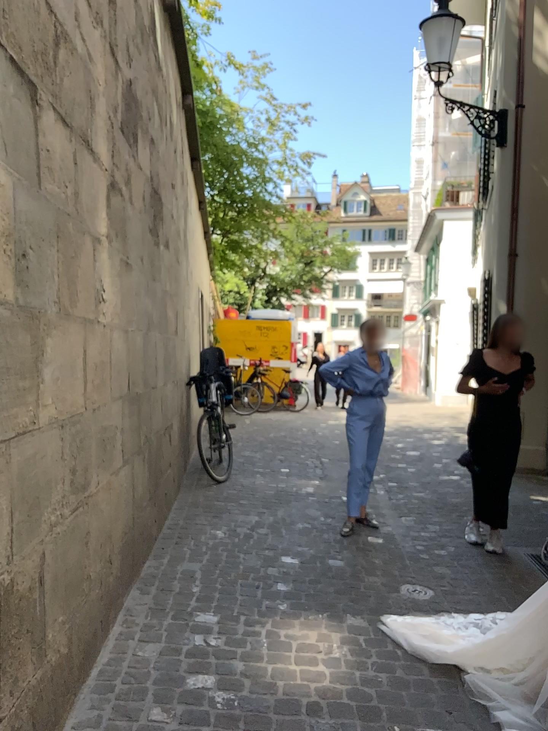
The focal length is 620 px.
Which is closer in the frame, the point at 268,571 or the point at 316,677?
the point at 316,677

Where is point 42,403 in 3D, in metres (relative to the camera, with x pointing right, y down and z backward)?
(-0.70, 0.12, -1.86)

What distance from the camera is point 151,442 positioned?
389 cm

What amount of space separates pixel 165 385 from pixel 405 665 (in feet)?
8.70

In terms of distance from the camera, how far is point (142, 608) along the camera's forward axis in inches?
117

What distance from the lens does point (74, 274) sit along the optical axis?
2199 mm

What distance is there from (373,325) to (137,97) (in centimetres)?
232

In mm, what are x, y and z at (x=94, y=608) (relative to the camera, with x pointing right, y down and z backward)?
(-727, 983, -2475)

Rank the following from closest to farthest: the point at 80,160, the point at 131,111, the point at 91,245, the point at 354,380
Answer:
the point at 80,160, the point at 91,245, the point at 131,111, the point at 354,380

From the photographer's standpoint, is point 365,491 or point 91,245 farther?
point 365,491

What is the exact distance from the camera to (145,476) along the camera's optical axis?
3725mm

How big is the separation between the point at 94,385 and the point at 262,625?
1365mm

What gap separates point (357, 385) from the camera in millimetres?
4547

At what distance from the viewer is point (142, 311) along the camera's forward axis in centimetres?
363

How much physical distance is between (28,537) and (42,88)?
4.42 ft

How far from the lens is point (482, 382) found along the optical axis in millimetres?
4195

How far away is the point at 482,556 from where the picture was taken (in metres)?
4.09

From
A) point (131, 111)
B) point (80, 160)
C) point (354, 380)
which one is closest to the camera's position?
point (80, 160)

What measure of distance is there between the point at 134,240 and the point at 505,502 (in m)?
2.99

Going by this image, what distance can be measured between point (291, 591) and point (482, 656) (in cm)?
114

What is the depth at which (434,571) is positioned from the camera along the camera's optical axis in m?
3.74

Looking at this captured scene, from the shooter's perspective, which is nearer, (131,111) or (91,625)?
(91,625)

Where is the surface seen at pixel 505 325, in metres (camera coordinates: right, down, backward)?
(1.55, -0.25, -4.16)
